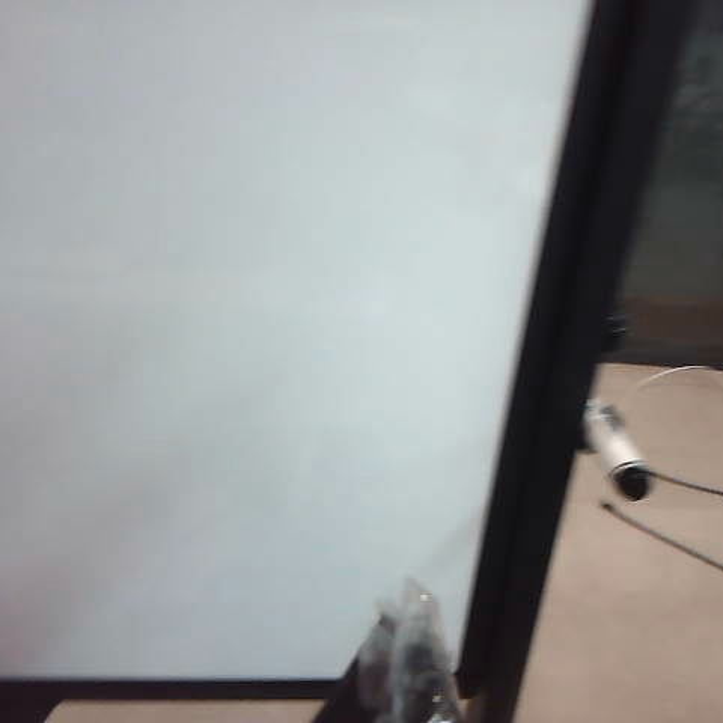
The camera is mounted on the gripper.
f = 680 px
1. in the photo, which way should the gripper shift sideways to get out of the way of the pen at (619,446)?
Left
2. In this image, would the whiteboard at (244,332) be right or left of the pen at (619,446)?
Left
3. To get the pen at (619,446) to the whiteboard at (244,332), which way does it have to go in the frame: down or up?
Up
